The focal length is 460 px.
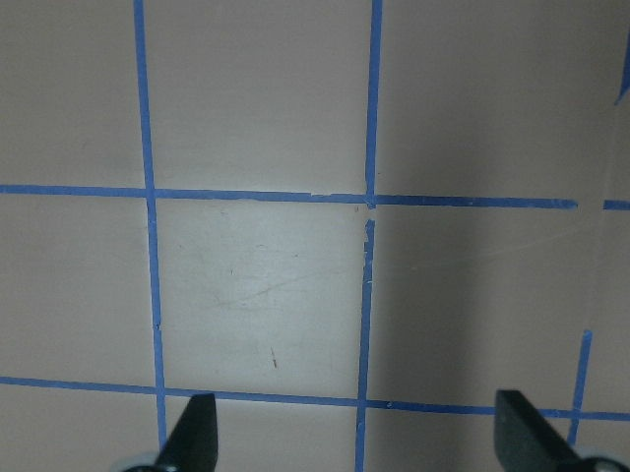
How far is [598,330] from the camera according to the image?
48.9cm

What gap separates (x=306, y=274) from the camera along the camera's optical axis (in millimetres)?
501

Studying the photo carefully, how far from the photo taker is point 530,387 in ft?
1.668

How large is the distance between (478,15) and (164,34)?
12.17 inches

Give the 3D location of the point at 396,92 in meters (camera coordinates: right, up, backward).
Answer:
(0.078, 0.145, -0.455)

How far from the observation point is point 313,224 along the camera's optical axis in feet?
1.605

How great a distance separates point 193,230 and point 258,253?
0.248 ft

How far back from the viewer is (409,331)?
1.660 feet

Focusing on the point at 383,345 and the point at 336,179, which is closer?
the point at 336,179

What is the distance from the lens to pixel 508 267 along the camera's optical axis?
1.583 feet

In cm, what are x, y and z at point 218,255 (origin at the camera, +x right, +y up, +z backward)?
(-11.0, -1.9, -50.5)

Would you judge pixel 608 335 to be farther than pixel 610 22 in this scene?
Yes

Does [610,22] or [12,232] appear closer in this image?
[610,22]

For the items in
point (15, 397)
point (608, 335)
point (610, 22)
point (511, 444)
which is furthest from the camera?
point (15, 397)

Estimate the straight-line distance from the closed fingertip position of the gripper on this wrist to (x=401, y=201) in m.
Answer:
0.340

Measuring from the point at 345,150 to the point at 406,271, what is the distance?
0.145 m

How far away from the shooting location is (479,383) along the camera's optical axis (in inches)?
20.15

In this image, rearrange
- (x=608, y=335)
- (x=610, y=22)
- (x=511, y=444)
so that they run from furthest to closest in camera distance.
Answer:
(x=608, y=335)
(x=610, y=22)
(x=511, y=444)

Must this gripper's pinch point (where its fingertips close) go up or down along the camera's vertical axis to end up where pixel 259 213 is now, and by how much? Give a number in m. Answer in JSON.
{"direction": "up", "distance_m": 0.083}

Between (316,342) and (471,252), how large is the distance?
0.645 ft

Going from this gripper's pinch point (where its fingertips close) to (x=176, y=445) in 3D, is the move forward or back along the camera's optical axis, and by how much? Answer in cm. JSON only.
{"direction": "back", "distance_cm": 4.5}

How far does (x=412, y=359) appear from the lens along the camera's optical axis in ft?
1.681

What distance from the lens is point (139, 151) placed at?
488 millimetres

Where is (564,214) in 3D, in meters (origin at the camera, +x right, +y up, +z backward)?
(0.252, 0.024, -0.467)

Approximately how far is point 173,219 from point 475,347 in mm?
361

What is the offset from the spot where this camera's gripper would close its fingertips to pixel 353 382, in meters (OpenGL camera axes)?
(0.029, -0.108, -0.363)

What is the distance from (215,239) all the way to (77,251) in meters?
0.160
